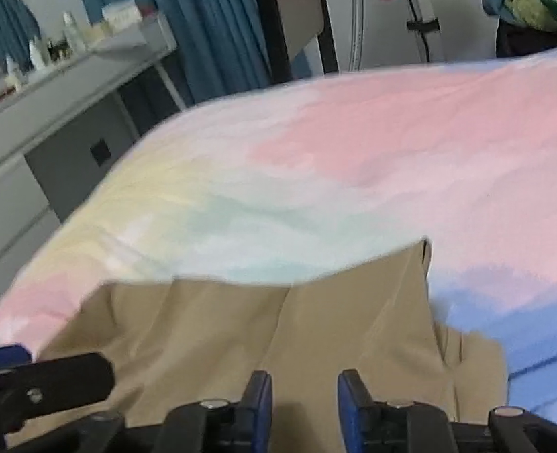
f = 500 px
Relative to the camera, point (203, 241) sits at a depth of 413 millimetres.
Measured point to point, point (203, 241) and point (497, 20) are 1408 millimetres apart.
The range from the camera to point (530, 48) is 1108 millimetres.
